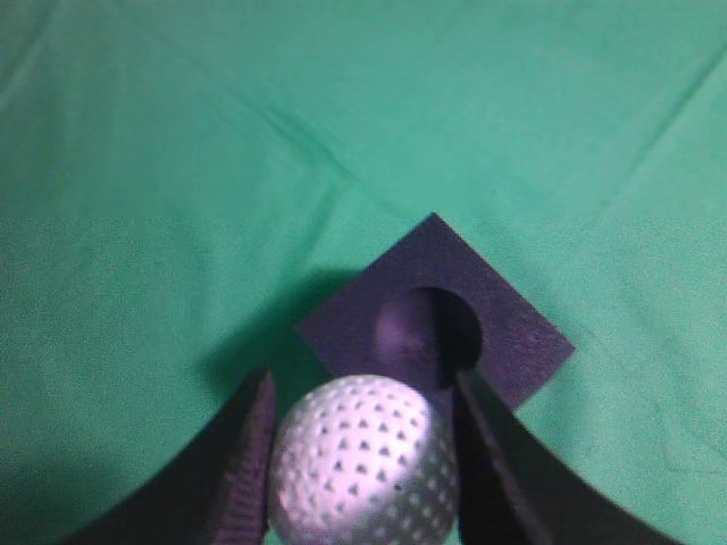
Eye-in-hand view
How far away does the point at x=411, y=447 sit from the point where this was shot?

9.7 centimeters

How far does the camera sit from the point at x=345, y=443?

9.6 centimeters

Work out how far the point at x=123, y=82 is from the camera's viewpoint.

43.0 centimeters

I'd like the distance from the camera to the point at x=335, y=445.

9.6 centimeters

